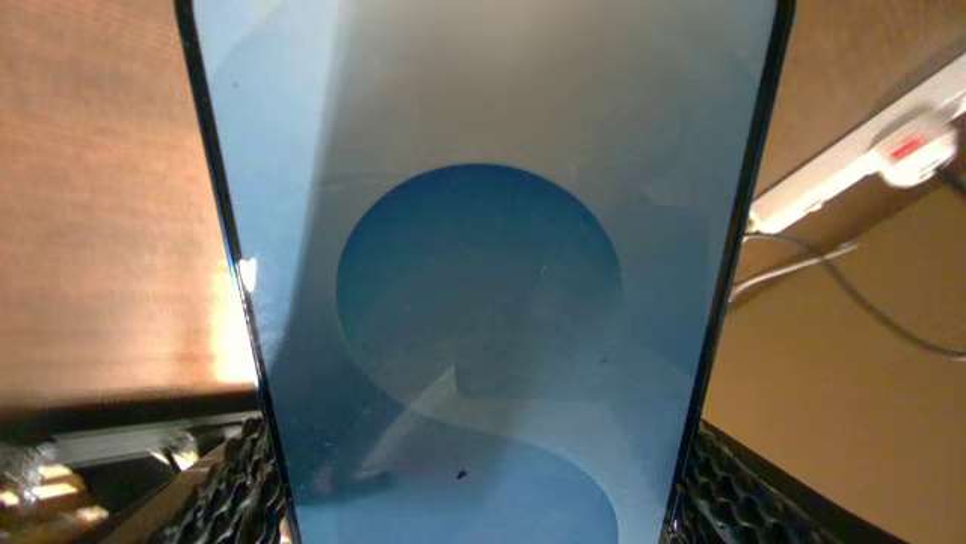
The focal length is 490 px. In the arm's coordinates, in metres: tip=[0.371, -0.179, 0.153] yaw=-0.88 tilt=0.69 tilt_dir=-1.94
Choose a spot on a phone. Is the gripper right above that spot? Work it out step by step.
Phone: at (485, 157)
Going straight down, the gripper lands at: (479, 446)
Offset right in the image ≈ 0.012 m
Offset up in the image ≈ 0.047 m
Image right, in the arm's axes = (cos(yaw), sin(yaw)) = (cos(-0.88), sin(-0.88)) = (0.637, -0.771)
Image up, in the arm's axes = (-sin(yaw), cos(yaw)) = (0.771, 0.637)
Move = offset right * image right + offset up * image up = 0.012 * (0.637, -0.771) + 0.047 * (0.771, 0.637) = (0.044, 0.021) m
Target = tip + move = (0.371, -0.179) + (0.044, 0.021) = (0.415, -0.158) m
Length of the move = sqrt(0.044^2 + 0.021^2) = 0.049 m
Lined up (within 0.02 m)? 0.049 >= 0.02, so no
